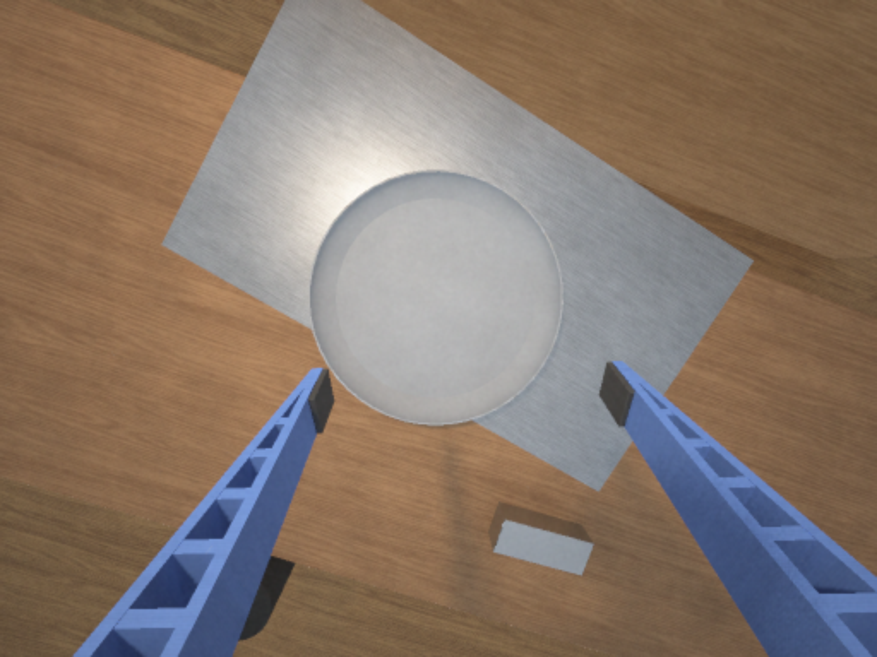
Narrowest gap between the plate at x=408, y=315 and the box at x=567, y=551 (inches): 4.7
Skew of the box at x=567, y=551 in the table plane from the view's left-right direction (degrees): 17
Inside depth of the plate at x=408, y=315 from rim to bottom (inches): 1.0
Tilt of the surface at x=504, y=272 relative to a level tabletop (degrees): 0
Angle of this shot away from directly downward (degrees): 7
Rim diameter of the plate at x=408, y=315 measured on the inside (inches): 10.0
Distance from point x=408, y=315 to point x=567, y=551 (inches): 12.4
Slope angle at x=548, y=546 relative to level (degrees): 0
